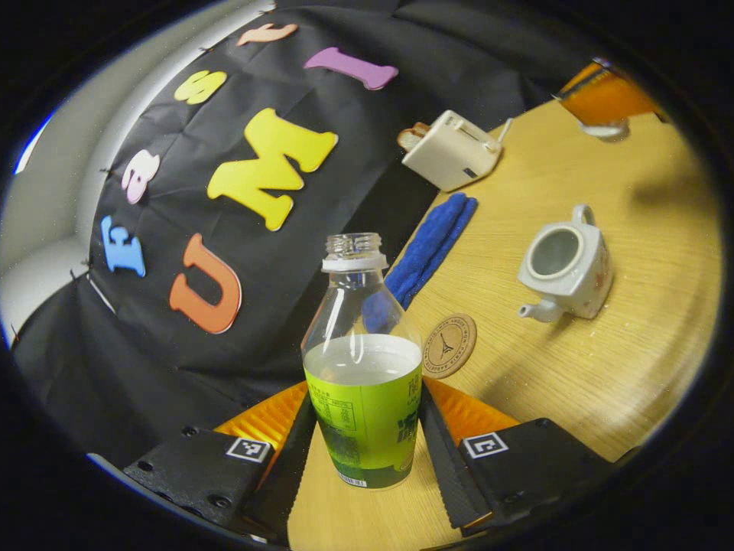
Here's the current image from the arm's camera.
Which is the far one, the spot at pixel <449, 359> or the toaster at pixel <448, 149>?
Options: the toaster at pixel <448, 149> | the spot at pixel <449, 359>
the toaster at pixel <448, 149>

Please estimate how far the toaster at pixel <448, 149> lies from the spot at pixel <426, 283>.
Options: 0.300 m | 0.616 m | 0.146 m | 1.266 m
0.300 m

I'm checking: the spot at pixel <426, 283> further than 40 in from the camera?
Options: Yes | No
No

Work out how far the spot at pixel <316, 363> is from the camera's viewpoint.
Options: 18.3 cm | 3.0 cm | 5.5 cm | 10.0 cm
10.0 cm

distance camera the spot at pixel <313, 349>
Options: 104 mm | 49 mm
104 mm

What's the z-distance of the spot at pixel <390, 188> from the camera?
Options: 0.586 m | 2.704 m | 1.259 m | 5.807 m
0.586 m

